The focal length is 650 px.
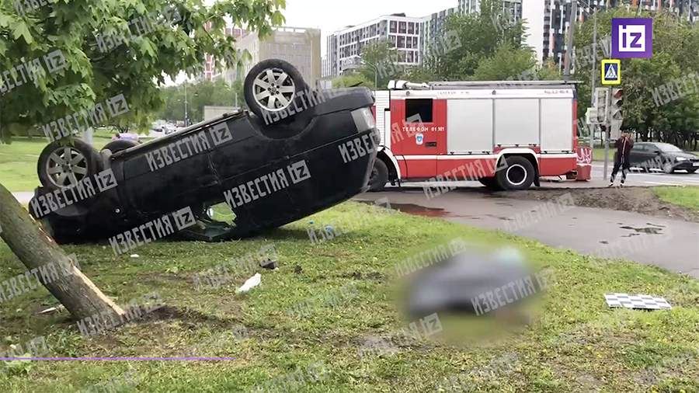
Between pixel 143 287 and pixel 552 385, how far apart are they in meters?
4.15

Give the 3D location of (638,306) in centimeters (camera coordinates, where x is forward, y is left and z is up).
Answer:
(566, -253, -96)

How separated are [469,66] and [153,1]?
171 feet

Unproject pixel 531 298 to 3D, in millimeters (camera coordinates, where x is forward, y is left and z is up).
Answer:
(5531, -1558, -874)

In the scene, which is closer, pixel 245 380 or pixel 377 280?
pixel 245 380

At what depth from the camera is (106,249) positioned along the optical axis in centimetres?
852

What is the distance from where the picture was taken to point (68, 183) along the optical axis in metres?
8.40

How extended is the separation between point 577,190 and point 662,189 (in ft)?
6.25

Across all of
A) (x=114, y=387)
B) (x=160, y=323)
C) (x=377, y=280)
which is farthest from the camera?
(x=377, y=280)

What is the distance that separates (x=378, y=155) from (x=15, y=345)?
11826 mm

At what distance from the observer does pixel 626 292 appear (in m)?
6.19

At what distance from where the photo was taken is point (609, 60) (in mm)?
17953

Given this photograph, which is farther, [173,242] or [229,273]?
[173,242]

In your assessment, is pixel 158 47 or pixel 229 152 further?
pixel 229 152

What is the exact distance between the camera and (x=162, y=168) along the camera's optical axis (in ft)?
27.4

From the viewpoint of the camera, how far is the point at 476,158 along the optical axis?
54.0ft

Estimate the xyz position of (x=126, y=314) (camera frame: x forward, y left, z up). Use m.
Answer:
(5.33, 1.84, -0.98)

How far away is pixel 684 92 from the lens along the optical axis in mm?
44938

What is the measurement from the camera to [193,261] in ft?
25.1

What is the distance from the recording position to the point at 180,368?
14.0 ft

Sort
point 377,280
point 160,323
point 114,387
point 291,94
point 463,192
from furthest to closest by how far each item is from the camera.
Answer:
point 463,192 → point 291,94 → point 377,280 → point 160,323 → point 114,387

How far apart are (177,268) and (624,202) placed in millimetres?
10174

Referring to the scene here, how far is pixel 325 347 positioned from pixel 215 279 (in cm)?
242
